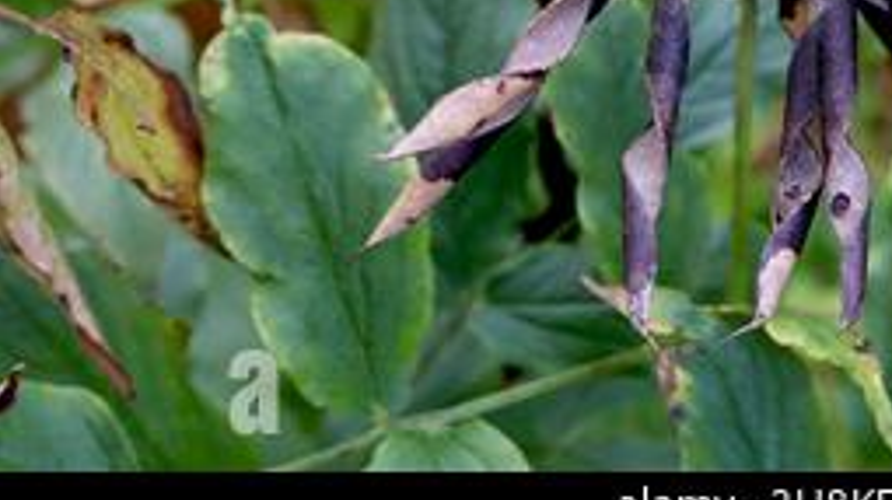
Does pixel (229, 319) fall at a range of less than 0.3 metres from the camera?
no
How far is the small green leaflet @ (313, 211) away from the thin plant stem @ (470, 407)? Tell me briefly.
Around 0.032 metres, point to point.
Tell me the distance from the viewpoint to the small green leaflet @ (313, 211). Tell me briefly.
Depth: 0.450 metres.
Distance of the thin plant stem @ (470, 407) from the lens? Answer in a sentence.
I'd estimate 0.453 metres.
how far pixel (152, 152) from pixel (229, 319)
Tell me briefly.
Just about 0.092 metres.
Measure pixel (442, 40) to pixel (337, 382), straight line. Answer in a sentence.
They're about 0.062 metres apart.
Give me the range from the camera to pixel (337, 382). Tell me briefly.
Maybe 0.453 metres.
